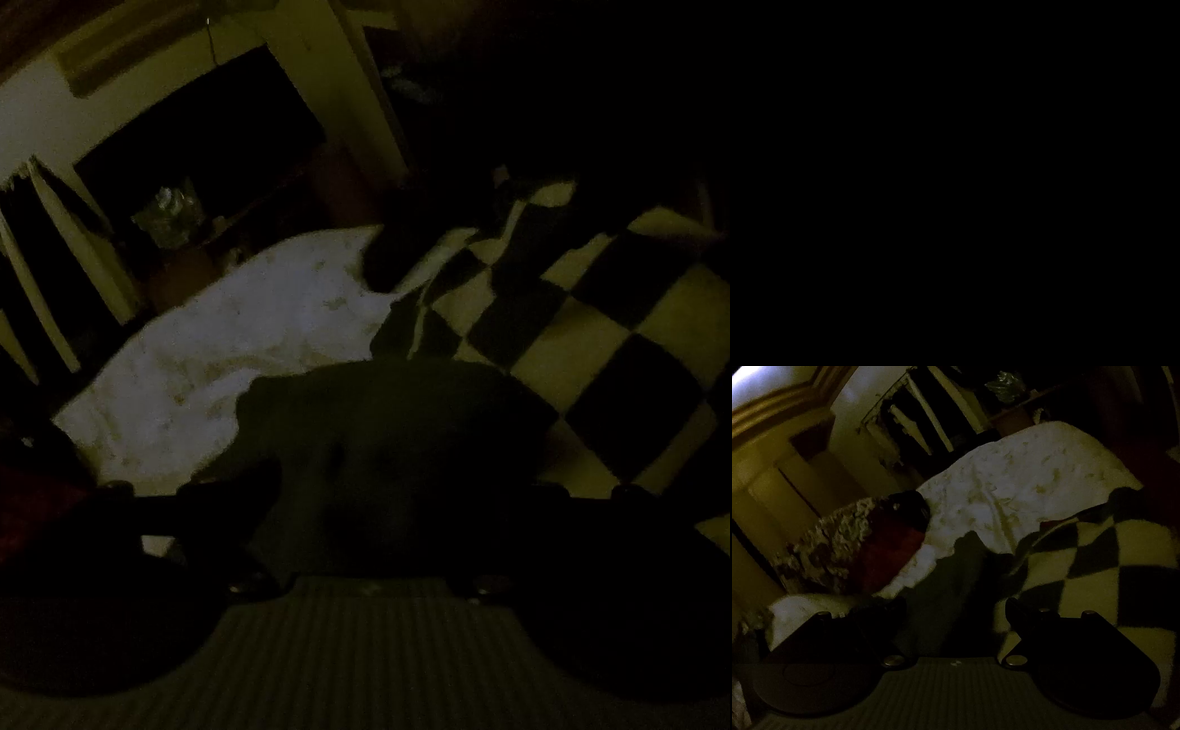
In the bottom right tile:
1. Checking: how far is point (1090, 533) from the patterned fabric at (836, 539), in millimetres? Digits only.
706
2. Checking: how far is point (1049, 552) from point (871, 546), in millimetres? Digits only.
603
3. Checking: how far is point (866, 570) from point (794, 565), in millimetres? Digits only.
259
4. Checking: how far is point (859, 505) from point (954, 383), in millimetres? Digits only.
1637
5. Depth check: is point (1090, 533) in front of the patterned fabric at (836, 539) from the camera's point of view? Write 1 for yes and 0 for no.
1
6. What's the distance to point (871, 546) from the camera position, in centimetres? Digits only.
65.6
